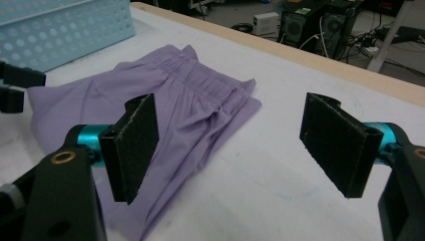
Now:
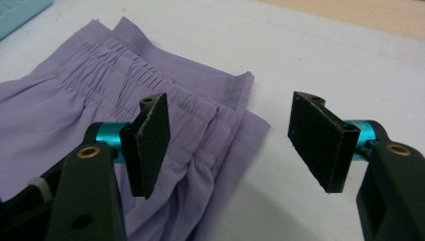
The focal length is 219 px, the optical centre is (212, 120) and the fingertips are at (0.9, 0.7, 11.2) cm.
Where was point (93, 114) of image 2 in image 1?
[172, 82]
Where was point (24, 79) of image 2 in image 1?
[136, 62]
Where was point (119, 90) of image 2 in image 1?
[188, 72]
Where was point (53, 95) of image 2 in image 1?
[152, 70]
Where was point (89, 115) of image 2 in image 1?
[169, 82]
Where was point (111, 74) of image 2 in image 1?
[185, 65]
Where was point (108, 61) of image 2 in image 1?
[184, 60]
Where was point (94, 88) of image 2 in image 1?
[174, 70]
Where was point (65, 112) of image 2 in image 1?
[158, 79]
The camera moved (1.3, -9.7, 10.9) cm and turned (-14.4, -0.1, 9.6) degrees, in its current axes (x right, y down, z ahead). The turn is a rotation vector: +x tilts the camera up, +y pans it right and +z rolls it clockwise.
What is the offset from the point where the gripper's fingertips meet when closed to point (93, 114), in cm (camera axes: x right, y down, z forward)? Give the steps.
Match in image 1: (172, 82)
Lens distortion: small
Without the rotation = (172, 82) rotated by (14.4, 0.1, -9.6) degrees = (158, 30)
Parallax in y = 30 - 114 = -84 px
Pixels from centre = 30 - 120 = -90 px
Depth = (focal length × move down - pixels from centre × move ahead) / parallax = (219 × (-9.7) - (-90) × 10.9) / (-84) = (-2124.3 - (-981)) / (-84) = -1143.3 / (-84) = 13.6 cm
Right of the camera = (x - centre x) × depth / focal length = (93 - 212) × 13.6 / 219 = -7.4 cm
Down from the camera = (y - centre y) × depth / focal length = (114 - 120) × 13.6 / 219 = -0.4 cm
Offset = (right, down, depth) - fingertips = (-7.4, -0.4, 13.6) - (0.9, 0.7, 11.2) = (-8.3, -1.1, 2.4) cm
Between the fingers? no
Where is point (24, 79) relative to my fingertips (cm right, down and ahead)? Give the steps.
Match in image 1: (136, 62)
Lens distortion: small
Without the rotation = (136, 62) rotated by (14.4, 0.1, -9.6) degrees = (115, 13)
Parallax in x = 115 - 24 = 91 px
Pixels from centre = 115 - 212 = -97 px
Depth = (focal length × move right - pixels from centre × move ahead) / parallax = (219 × 1.3 - (-97) × 10.9) / 91 = (284.7 - (-1057.3)) / 91 = 1342 / 91 = 14.7 cm
Right of the camera ≈ -12.8 cm
Down from the camera ≈ -2.7 cm
Offset = (right, down, depth) - fingertips = (-12.8, -2.7, 14.7) - (0.9, 0.7, 11.2) = (-13.7, -3.4, 3.5) cm
Between the fingers? no
